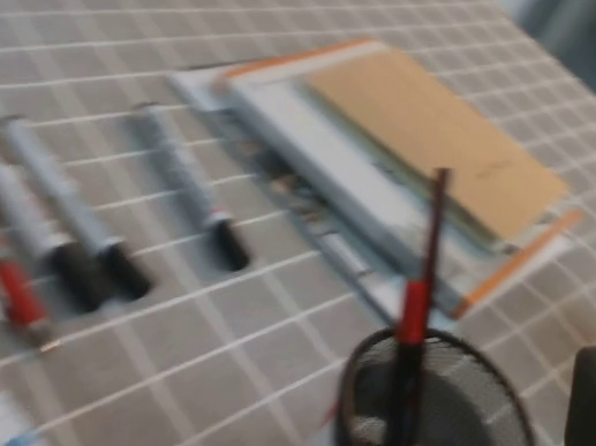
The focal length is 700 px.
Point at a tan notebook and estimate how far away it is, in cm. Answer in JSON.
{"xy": [383, 91], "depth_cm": 56.6}
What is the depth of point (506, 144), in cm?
58.6
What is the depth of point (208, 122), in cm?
50.4
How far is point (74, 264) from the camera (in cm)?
36.3
